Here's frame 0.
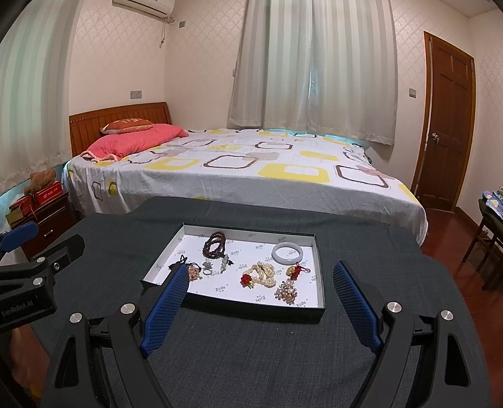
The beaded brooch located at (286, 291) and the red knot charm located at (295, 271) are 6.0 cm apart.
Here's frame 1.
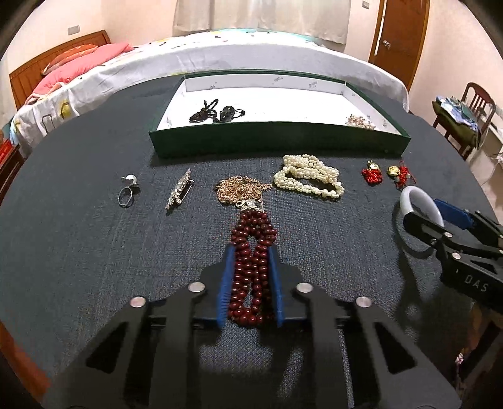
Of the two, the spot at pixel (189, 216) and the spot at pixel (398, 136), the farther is the spot at pixel (398, 136).
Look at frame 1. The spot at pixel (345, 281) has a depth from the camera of 11.7 cm.
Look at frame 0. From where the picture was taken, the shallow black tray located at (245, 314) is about 30.7 cm away.
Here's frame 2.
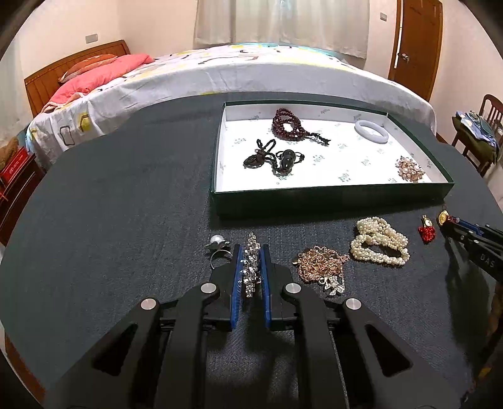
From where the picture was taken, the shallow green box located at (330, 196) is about 15.7 cm away.
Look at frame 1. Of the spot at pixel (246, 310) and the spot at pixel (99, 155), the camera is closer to the spot at pixel (246, 310).
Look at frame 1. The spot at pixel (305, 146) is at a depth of 19.7 cm.
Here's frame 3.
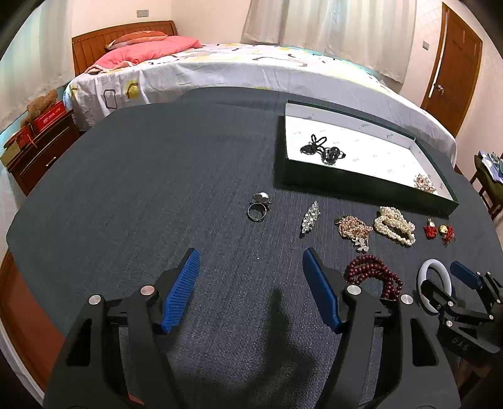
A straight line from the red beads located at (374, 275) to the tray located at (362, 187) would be 10.6 cm long.
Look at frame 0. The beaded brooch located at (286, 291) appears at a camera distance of 34.0 cm.
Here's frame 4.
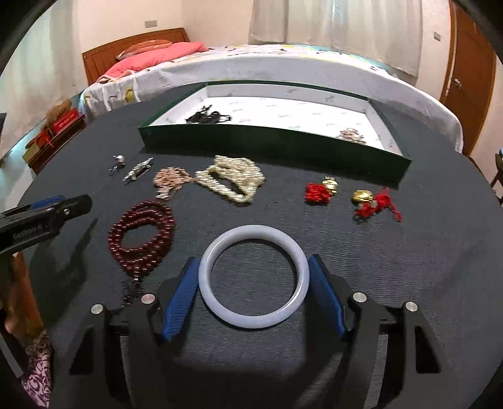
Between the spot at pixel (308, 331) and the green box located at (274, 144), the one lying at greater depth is the green box located at (274, 144).
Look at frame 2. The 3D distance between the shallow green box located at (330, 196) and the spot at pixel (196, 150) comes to 18.1 cm.
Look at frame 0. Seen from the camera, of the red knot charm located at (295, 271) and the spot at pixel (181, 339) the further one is the red knot charm located at (295, 271).
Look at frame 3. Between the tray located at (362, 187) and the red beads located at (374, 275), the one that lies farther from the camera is the tray.
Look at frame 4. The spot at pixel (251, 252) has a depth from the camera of 13.1 cm.
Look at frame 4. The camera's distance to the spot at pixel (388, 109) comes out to 36.9 cm.
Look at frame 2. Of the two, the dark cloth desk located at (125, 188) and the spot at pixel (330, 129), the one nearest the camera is the dark cloth desk located at (125, 188).
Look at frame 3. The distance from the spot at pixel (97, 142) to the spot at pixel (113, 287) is 31.4 cm.
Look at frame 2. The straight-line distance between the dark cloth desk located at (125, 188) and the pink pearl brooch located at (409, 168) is 38.4 cm.
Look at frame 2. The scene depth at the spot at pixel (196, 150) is 24.8 cm.
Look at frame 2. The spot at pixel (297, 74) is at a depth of 44.6 cm.
